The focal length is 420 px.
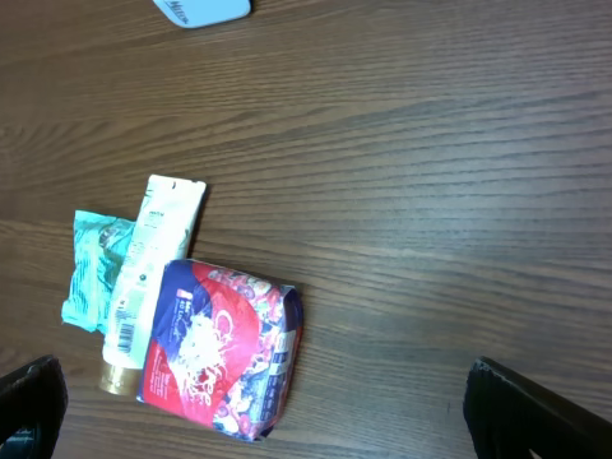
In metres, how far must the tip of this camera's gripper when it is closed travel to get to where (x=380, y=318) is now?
0.264

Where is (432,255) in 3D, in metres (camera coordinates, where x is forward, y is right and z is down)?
(0.335, 0.098, 0.020)

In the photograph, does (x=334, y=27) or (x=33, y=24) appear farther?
(x=33, y=24)

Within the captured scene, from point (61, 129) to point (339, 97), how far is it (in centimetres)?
34.4

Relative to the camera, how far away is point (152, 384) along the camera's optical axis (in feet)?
1.139

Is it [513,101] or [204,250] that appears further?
[204,250]

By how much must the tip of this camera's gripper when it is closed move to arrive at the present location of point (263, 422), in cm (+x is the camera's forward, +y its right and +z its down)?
(22.7, -2.4, 11.7)

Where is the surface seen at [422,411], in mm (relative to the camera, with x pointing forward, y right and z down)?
(333, 90, 142)

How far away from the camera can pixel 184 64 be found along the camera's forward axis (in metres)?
0.419

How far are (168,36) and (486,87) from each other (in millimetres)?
315

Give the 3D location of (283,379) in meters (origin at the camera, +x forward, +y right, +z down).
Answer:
(0.335, -0.019, 0.122)

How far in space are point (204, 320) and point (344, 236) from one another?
0.136 m

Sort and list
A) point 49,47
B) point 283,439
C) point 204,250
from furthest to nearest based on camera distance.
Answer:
point 49,47, point 204,250, point 283,439

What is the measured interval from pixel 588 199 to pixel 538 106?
74 millimetres

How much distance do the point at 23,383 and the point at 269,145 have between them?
1.078ft

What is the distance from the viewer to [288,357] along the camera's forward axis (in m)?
0.333

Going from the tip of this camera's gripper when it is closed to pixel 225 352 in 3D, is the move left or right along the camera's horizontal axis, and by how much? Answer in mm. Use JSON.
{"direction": "left", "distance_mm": 54}

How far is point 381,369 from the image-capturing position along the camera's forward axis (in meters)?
0.344

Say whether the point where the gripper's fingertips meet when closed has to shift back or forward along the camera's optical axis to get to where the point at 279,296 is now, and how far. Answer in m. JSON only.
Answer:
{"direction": "forward", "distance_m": 0.226}

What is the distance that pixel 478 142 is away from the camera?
0.329 metres

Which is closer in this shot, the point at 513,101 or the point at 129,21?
the point at 513,101

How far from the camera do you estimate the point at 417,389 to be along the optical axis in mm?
335

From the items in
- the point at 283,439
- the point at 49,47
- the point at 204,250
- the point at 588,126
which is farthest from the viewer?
the point at 49,47

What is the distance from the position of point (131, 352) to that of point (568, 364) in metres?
0.346

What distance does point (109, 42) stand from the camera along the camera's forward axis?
1.489ft

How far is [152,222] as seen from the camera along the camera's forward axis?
38.7 cm

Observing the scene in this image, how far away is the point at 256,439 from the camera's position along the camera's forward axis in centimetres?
32.8
